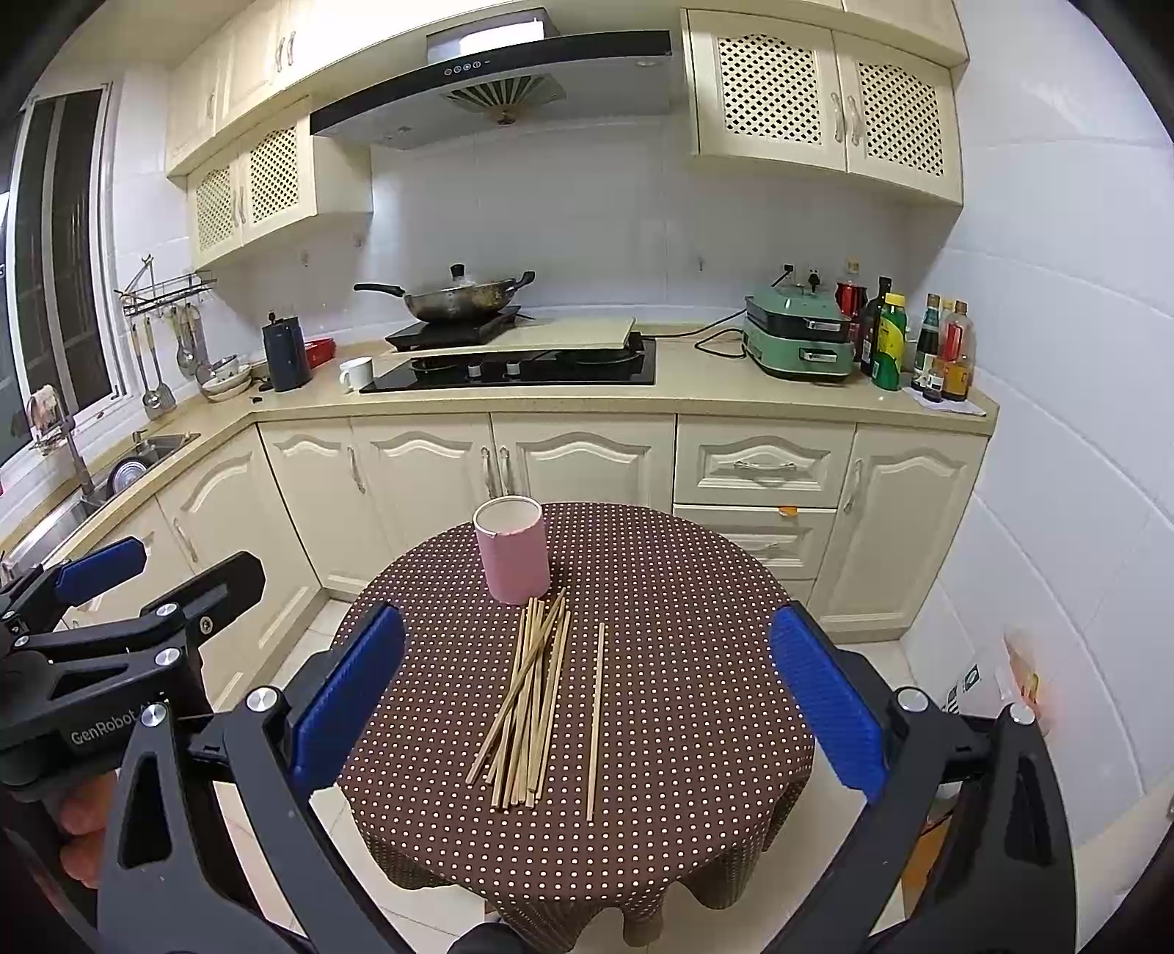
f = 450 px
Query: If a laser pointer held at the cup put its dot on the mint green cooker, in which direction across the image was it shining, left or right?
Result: Right.
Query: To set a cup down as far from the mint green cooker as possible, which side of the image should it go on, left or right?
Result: Left.
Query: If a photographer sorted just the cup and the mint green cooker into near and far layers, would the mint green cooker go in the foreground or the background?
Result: The background.
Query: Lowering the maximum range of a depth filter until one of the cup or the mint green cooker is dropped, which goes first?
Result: The mint green cooker.
